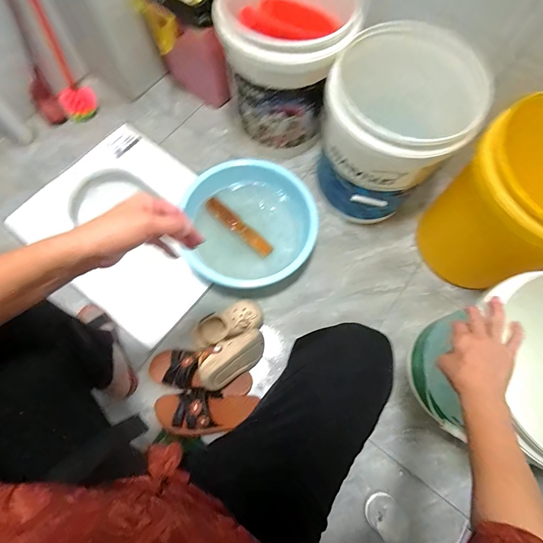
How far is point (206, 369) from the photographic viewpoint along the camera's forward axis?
2.137 ft

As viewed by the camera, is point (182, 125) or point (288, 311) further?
point (182, 125)

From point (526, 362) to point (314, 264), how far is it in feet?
1.60

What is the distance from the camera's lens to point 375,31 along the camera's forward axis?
63.3cm

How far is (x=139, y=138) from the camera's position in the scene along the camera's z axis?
970 millimetres

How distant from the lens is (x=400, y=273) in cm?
84.6

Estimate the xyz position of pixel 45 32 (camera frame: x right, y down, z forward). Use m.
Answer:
(-0.608, -0.644, 0.866)

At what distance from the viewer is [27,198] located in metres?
0.90

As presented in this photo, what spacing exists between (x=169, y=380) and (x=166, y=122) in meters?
0.76

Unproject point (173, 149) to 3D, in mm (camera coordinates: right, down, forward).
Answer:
(-297, -370, 972)

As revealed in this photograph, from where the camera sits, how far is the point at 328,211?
35.27 inches

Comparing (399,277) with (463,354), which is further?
(399,277)

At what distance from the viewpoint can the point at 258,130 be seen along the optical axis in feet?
2.79

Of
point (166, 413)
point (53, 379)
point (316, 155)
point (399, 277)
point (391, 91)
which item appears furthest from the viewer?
point (316, 155)

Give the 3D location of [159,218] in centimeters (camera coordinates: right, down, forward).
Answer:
(-11.7, -5.5, 33.5)

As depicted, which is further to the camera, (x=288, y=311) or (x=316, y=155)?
(x=316, y=155)

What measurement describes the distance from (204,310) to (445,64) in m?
0.76

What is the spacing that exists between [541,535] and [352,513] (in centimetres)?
48.6

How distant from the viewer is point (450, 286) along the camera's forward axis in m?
0.82

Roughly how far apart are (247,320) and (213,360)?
125 mm

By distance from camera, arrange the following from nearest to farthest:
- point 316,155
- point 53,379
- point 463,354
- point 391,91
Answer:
point 463,354 < point 53,379 < point 391,91 < point 316,155

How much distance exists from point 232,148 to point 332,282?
47.6cm

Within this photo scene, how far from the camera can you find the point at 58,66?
0.95 meters
